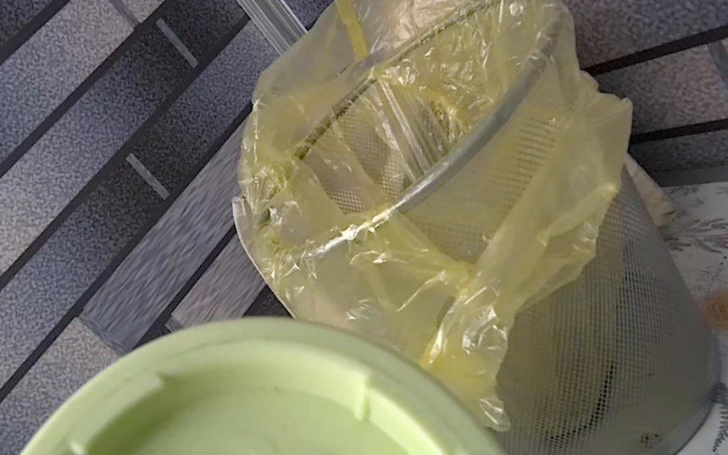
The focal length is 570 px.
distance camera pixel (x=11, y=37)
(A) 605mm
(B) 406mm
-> A
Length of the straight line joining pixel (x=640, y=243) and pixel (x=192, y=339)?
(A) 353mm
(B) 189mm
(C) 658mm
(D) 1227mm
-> A
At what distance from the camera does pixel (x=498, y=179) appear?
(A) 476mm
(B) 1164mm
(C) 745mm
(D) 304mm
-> D
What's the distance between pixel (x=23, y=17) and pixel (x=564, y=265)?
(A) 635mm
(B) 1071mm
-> A
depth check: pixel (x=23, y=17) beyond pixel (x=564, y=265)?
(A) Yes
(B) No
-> A
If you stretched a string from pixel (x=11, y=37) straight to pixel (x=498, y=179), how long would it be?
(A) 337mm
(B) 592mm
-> B
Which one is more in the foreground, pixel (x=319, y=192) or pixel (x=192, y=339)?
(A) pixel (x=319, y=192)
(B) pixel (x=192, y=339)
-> B
